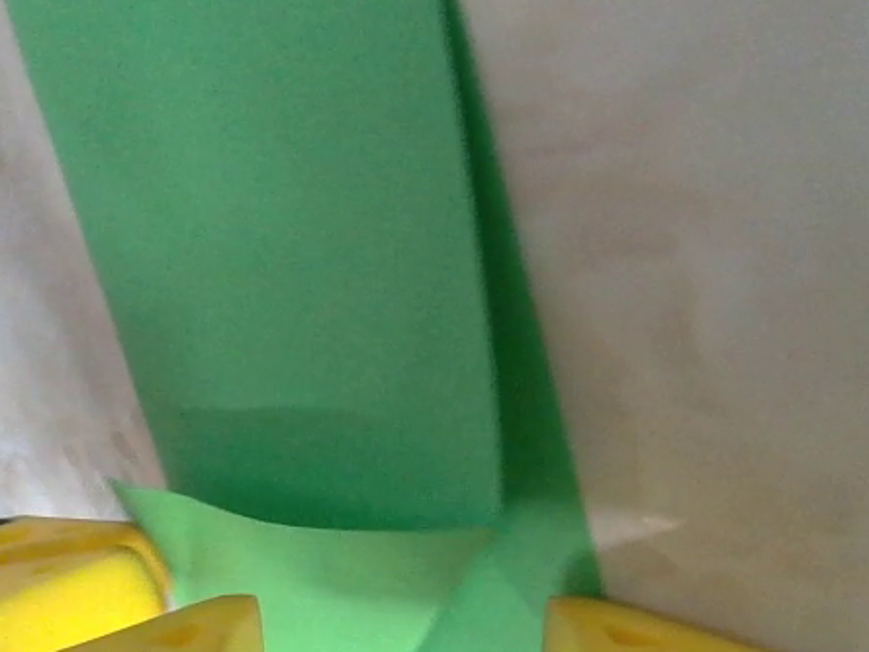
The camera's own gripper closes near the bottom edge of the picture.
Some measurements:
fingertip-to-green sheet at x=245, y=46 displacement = 2 centimeters left, 6 centimeters up and 4 centimeters forward
